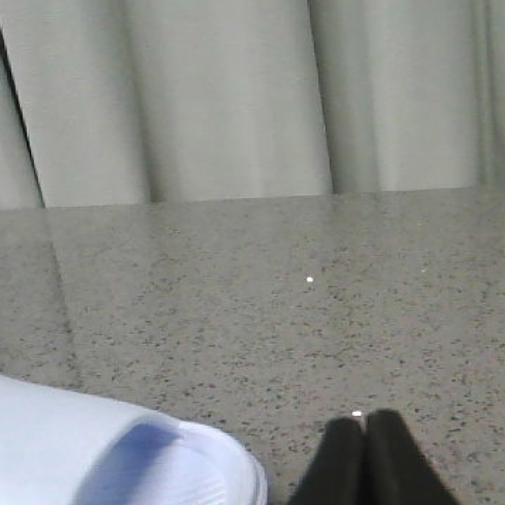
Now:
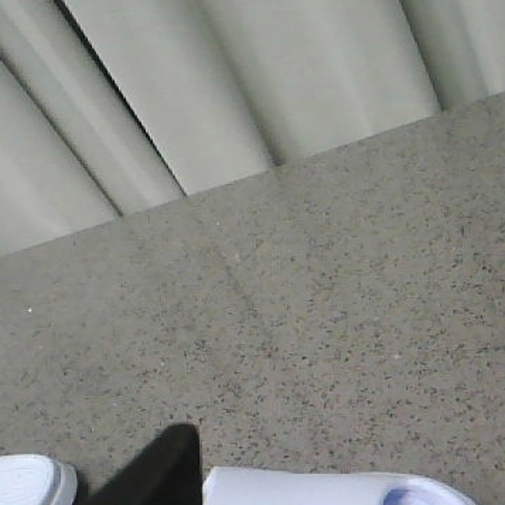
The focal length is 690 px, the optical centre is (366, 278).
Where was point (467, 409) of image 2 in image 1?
[276, 398]
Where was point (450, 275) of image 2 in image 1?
[298, 297]
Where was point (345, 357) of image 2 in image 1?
[157, 343]
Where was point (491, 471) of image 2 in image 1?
[282, 452]
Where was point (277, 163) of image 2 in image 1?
[155, 200]
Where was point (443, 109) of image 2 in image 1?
[335, 192]
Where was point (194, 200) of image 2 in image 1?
[51, 211]
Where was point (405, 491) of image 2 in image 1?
[173, 437]
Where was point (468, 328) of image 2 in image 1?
[302, 337]
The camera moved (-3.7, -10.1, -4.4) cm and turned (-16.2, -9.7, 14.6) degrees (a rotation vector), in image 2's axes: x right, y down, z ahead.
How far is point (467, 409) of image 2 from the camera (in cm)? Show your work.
Match in image 1: (276, 398)
Lens distortion: small
Without the rotation = (276, 398) rotated by (16.2, 9.7, -14.6) degrees = (401, 207)
Parallax in y = 207 - 409 = -202 px
Pixels from centre = 207 - 278 = -71 px
Depth = (focal length * move down - pixels from centre * move ahead) / parallax = (690 * (-10.1) - (-71) * (-4.4)) / (-202) = (-6969 - 312.4) / (-202) = -7281.4 / (-202) = 36.0 cm
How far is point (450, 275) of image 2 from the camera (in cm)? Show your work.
Match in image 1: (298, 297)
Lens distortion: small
Without the rotation = (298, 297) rotated by (16.2, 9.7, -14.6) degrees = (396, 102)
Parallax in y = 102 - 275 = -173 px
Pixels from centre = 102 - 278 = -176 px
Depth = (focal length * move down - pixels from centre * move ahead) / parallax = (690 * (-10.1) - (-176) * (-4.4)) / (-173) = (-6969 - 774.4) / (-173) = -7743.4 / (-173) = 44.8 cm
